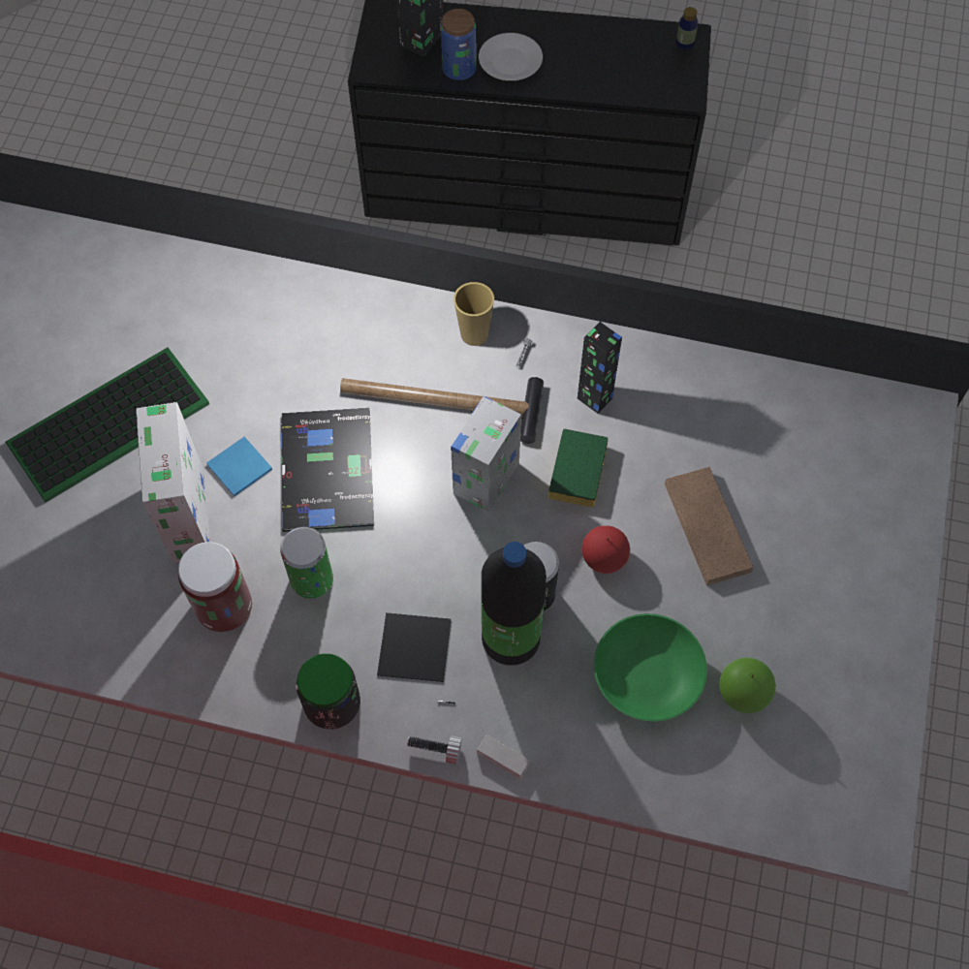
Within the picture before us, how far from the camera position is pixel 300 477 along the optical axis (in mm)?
2145

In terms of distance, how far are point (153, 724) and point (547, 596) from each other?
1.253 metres

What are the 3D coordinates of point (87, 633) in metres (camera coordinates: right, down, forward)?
(-0.594, 0.223, 2.038)

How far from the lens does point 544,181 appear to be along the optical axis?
3295 mm

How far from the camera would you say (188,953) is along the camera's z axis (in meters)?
2.262

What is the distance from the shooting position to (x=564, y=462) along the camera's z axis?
6.996ft

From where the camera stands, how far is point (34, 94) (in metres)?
3.709

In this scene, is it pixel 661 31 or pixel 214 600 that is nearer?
pixel 214 600

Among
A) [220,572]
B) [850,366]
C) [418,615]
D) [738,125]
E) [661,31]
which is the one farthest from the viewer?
[738,125]

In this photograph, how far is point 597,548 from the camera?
203.0 cm

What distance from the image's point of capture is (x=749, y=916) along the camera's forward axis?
272.0 centimetres

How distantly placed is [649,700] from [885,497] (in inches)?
20.13

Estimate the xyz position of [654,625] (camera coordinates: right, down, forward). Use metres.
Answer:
(0.252, 0.209, 2.015)

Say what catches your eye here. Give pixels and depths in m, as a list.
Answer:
- box (485, 453): 1.999 m

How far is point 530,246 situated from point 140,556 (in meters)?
1.684

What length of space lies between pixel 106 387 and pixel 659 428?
0.902 meters

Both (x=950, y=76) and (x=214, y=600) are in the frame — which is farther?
(x=950, y=76)

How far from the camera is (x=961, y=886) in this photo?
2.745 m
